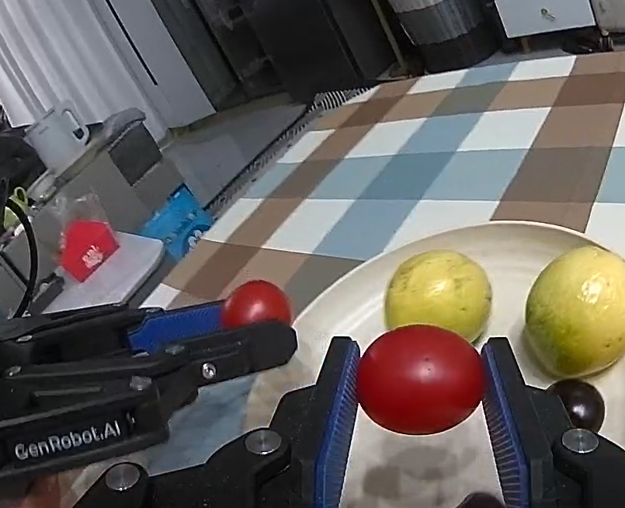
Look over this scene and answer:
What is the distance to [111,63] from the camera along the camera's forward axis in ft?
10.43

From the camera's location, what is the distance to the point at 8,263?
3.810ft

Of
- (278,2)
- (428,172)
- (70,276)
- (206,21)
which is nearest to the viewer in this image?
(428,172)

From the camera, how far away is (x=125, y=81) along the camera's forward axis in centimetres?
327.9

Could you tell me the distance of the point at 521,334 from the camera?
207mm

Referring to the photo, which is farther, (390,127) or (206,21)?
(206,21)

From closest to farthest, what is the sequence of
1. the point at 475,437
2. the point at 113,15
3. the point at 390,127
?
the point at 475,437 → the point at 390,127 → the point at 113,15

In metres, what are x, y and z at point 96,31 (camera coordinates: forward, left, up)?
(3.048, 1.708, 1.597)

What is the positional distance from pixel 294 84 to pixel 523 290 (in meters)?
2.29

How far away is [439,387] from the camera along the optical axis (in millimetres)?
101

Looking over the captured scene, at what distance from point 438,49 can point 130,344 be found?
1.81 m

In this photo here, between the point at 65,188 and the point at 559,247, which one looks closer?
the point at 559,247

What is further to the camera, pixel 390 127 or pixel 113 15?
pixel 113 15

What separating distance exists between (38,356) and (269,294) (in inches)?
4.12

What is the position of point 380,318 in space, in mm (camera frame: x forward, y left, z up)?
(261, -37, -36)

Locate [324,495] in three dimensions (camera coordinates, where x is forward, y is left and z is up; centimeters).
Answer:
(7.2, 0.0, -4.0)

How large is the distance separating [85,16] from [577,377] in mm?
3801

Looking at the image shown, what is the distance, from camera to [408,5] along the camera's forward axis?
163.0 centimetres

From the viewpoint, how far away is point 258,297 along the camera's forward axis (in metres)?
0.19

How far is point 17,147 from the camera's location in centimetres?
167.4

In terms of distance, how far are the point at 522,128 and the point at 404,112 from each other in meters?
0.17

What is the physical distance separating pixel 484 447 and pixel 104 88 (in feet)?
12.11

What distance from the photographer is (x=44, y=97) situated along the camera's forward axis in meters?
2.93
